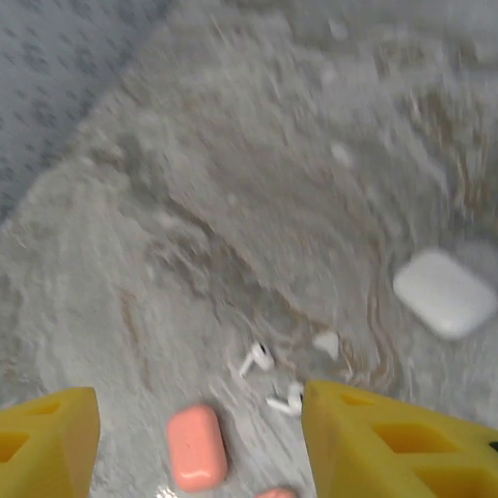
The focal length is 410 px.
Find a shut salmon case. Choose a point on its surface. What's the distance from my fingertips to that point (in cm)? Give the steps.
Where the fingertips would meet: pixel (199, 402), depth ≈ 9.3 cm
Shut salmon case: pixel (196, 447), depth ≈ 30.5 cm
Ahead = object depth − fingertip depth = 30.5 − 9.3 = 21.2 cm
Right of the fingertips ≈ 0.0 cm
Down from the fingertips ≈ 11.5 cm
Distance = √(ahead² + right² + down²) = √(21.2² + 0.0² + 11.5²) = 24.1 cm
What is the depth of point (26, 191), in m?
0.71
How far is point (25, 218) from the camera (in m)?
0.62
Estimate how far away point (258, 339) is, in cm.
34.1
